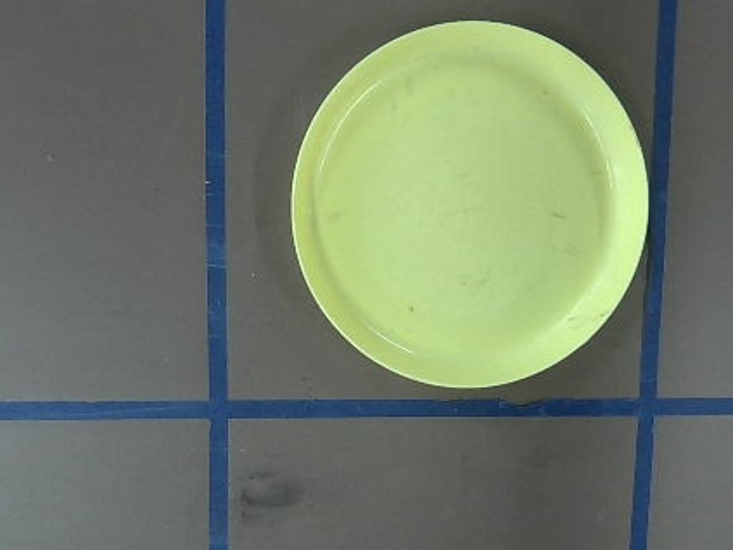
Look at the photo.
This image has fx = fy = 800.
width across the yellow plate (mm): 187
